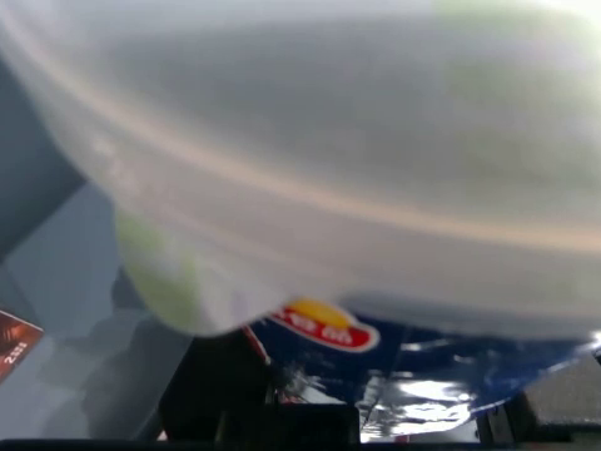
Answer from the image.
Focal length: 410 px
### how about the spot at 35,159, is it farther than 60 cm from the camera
No

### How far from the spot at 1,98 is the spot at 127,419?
About 23 cm

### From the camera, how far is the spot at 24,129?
About 29 cm

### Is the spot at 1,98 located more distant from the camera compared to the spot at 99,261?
Yes

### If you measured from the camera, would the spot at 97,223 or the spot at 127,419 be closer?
The spot at 127,419

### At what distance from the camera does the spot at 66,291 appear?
About 24 cm

